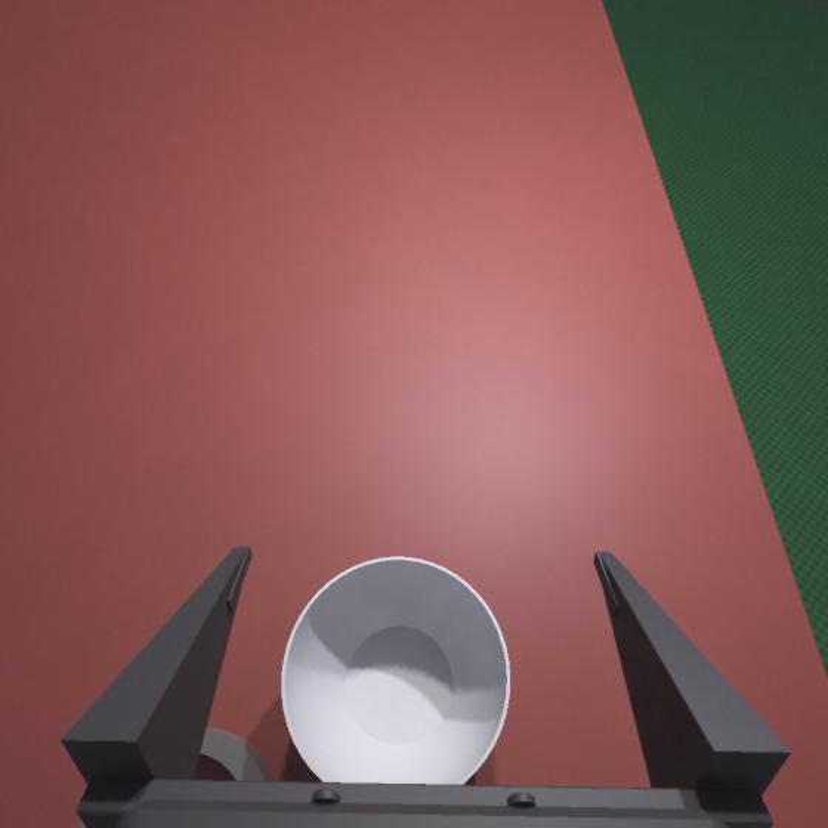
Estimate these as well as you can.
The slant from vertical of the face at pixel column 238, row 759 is 90 degrees.
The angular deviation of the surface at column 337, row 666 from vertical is 41 degrees.
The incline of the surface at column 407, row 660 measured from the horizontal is 0 degrees.
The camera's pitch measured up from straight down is 32 degrees.
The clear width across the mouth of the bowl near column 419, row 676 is 0.116 m.
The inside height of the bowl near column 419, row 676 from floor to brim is 0.062 m.
